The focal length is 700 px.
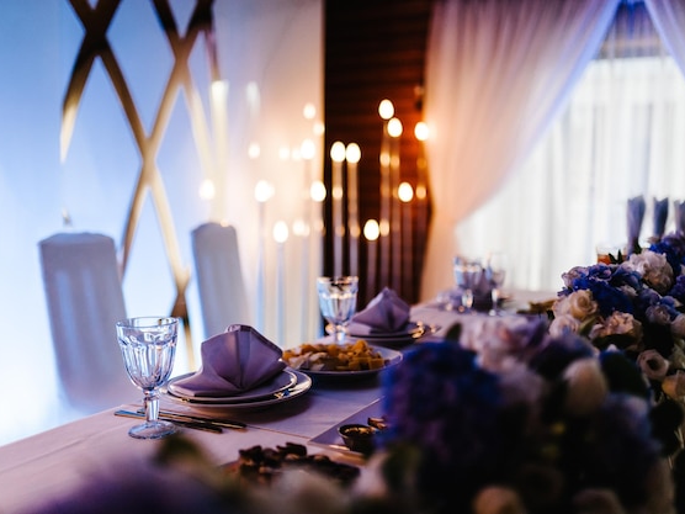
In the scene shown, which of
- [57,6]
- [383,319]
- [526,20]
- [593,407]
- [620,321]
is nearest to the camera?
[593,407]

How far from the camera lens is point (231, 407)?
1.25 metres

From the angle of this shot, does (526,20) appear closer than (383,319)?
No

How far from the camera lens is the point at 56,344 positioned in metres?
1.91

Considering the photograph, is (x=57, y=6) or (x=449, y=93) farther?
(x=449, y=93)

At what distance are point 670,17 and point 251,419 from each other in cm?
351

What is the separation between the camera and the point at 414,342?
189 cm

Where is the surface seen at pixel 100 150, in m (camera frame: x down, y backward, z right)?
(-0.48, -3.14, -1.09)

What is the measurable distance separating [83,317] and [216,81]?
226 centimetres

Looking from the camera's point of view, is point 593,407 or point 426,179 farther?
point 426,179

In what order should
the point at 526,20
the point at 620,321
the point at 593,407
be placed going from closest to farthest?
the point at 593,407
the point at 620,321
the point at 526,20

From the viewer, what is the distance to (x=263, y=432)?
3.87 feet

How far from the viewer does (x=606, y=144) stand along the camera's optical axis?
13.1ft

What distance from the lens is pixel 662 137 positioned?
3.88 meters

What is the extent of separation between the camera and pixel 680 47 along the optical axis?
373 centimetres

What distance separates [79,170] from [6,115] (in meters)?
0.42

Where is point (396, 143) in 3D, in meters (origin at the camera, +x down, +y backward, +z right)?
(-0.73, -4.49, 0.35)

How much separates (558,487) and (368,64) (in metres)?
4.27

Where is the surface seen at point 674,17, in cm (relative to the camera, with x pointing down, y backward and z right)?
(-128, -372, 178)

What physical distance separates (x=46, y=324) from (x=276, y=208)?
6.27 ft

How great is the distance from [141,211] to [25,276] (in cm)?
76

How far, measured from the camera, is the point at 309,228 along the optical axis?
4749mm

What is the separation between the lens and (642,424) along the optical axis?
585 millimetres
